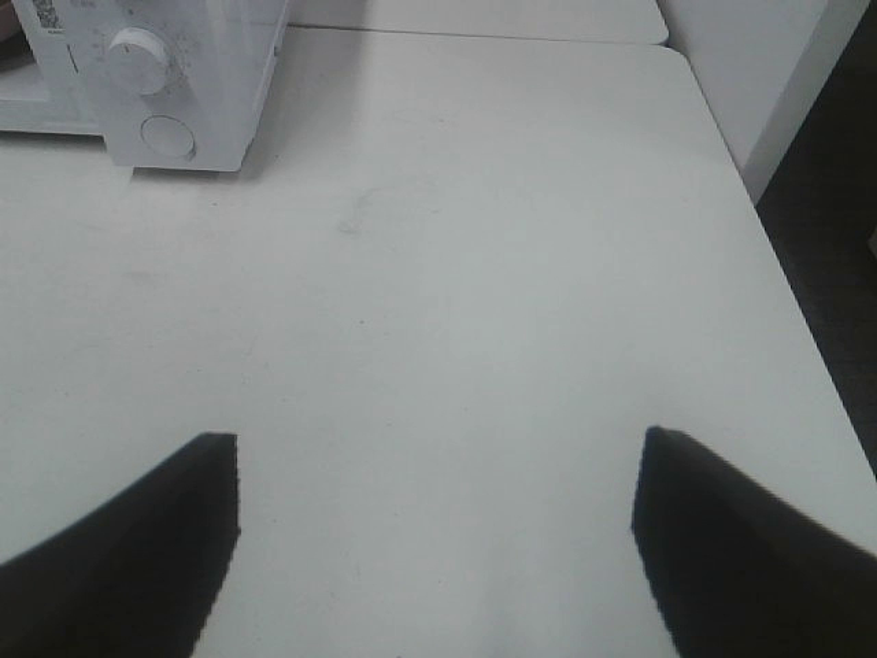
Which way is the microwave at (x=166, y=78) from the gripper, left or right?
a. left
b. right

a

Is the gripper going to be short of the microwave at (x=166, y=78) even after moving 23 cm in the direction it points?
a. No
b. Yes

b

